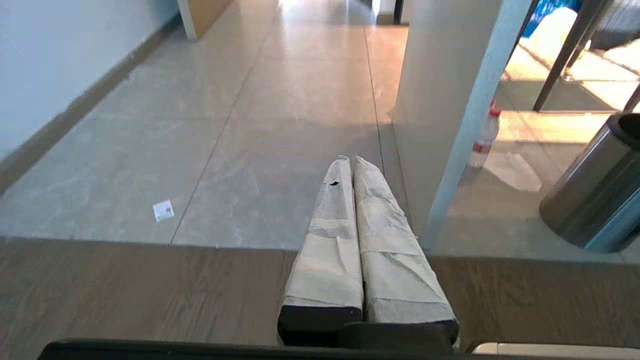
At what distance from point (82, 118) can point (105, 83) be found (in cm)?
23.7

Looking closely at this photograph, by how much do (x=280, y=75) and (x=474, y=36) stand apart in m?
1.21

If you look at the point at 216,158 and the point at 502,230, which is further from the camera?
the point at 216,158

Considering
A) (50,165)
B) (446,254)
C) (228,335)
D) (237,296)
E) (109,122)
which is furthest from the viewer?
(109,122)

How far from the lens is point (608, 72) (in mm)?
1612

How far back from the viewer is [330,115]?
1362 mm

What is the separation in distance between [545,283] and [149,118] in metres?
1.48

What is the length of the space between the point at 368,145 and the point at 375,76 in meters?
0.57

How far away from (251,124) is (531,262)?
1057mm

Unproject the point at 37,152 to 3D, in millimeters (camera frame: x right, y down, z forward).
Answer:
(-996, -117, 1144)

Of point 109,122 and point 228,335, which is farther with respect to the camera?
point 109,122

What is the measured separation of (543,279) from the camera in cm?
82.4

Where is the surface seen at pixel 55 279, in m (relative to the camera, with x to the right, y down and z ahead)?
(-0.669, 0.240, 0.823)

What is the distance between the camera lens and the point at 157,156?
1.17m

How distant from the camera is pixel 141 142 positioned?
123.0 centimetres

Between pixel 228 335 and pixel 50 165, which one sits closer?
pixel 228 335

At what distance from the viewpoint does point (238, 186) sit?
3.481 ft

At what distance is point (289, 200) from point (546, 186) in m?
0.85

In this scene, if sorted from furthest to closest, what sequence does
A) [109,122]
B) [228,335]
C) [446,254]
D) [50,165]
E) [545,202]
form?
[109,122]
[50,165]
[545,202]
[446,254]
[228,335]

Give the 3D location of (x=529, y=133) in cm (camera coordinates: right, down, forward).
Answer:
(84.1, -20.7, 127.9)

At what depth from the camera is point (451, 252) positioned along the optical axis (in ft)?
2.89

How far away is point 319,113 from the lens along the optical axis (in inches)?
54.13

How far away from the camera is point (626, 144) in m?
0.72
